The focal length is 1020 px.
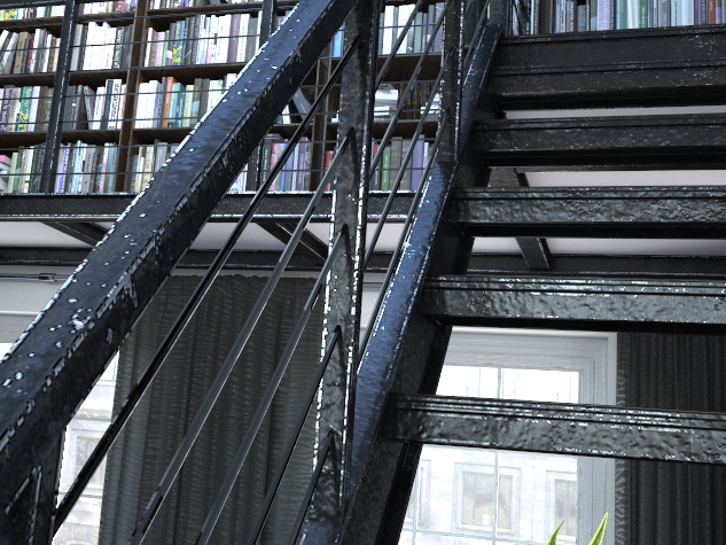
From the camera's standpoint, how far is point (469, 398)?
46.2 inches

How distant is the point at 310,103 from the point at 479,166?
255 cm

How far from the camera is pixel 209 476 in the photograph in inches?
167

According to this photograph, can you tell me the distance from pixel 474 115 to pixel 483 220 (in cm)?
24

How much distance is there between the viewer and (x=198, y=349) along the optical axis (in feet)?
14.3

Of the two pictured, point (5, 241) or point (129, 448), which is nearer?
point (129, 448)

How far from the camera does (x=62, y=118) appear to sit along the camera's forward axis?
3.80m

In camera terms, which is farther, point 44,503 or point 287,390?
point 287,390

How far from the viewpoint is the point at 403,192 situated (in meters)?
3.36

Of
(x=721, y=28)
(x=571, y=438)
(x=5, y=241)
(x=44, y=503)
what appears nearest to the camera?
(x=44, y=503)

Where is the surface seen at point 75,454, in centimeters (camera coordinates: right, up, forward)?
(-133, -85, 465)

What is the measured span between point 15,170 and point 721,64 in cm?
349

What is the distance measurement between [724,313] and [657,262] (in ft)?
9.13

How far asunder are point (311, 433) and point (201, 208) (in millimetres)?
3613

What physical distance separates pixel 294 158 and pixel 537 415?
3190 mm

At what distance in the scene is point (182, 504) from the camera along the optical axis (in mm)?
4245

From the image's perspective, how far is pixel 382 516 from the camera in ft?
3.92

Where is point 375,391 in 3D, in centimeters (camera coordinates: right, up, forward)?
(1, -13, 114)

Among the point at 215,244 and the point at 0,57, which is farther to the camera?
the point at 0,57

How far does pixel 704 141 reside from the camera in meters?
1.72

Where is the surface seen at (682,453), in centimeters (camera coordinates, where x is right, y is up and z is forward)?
(34, -19, 112)

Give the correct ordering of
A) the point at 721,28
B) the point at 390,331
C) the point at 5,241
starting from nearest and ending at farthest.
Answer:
1. the point at 390,331
2. the point at 721,28
3. the point at 5,241

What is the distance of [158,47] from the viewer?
177 inches
